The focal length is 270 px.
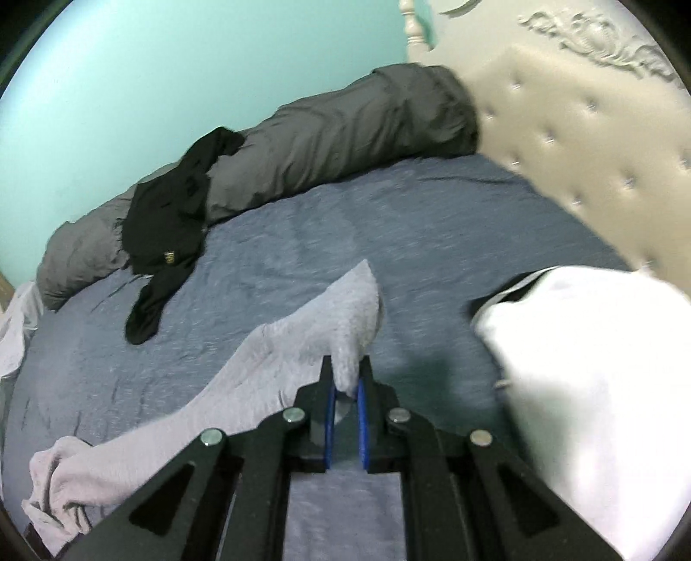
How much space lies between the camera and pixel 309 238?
50.8cm

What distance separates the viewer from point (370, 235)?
1.542 ft

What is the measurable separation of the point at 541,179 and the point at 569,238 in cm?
16.4

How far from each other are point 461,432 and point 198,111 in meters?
1.062

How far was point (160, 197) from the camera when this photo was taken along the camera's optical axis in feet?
1.926

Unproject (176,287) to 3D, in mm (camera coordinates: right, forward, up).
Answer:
(-372, 504, 19)

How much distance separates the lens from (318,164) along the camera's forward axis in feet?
1.951

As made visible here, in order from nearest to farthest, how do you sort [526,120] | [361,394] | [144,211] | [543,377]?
[361,394]
[543,377]
[526,120]
[144,211]

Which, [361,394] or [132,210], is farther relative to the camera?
[132,210]

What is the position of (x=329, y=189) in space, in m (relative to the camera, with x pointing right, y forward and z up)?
(-0.037, 0.613, 0.260)

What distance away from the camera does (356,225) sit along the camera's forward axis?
50.1 centimetres

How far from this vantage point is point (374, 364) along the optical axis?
1.019ft

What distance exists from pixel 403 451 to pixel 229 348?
365mm

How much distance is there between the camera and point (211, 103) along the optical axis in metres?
0.628

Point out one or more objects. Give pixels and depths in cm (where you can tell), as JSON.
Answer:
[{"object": "rolled dark grey duvet", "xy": [346, 138], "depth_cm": 56.3}, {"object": "cream tufted headboard", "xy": [605, 151]}, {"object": "black garment", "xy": [169, 233], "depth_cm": 57.2}]

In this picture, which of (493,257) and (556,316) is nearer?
(556,316)

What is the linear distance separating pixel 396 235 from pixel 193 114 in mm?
813

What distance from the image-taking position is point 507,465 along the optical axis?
1.97 inches
